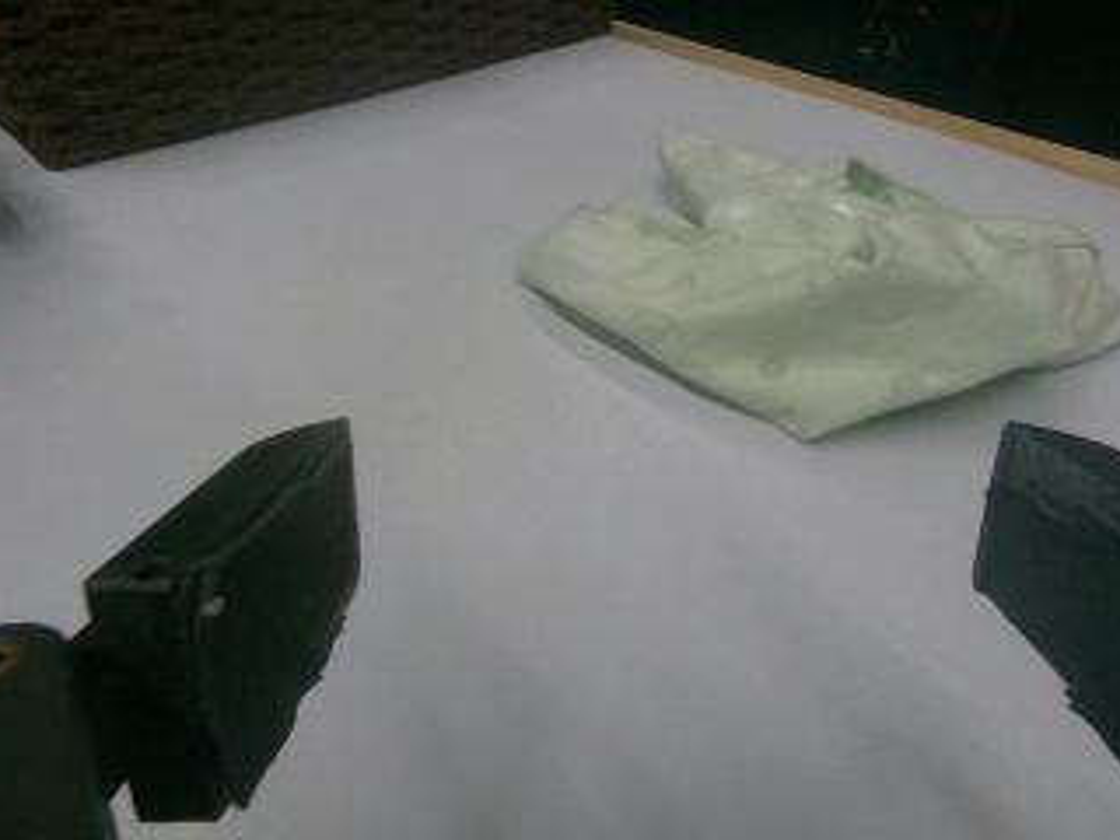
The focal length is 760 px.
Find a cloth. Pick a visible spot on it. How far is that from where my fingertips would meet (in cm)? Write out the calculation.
Where the fingertips would meet: pixel (650, 463), depth ~ 11.2 cm
Cloth: pixel (834, 302), depth ~ 21.4 cm
Ahead = object depth - fingertip depth = 21.4 - 11.2 = 10.2 cm
Right of the fingertips ~ 6.0 cm
Down from the fingertips ~ -3.9 cm
Straight-line distance = sqrt(ahead**2 + right**2 + down**2) = sqrt(10.2**2 + 6.0**2 + (-3.9)**2) = 12.5 cm
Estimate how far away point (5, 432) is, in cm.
22.1
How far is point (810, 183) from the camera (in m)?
0.305
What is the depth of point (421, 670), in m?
0.169
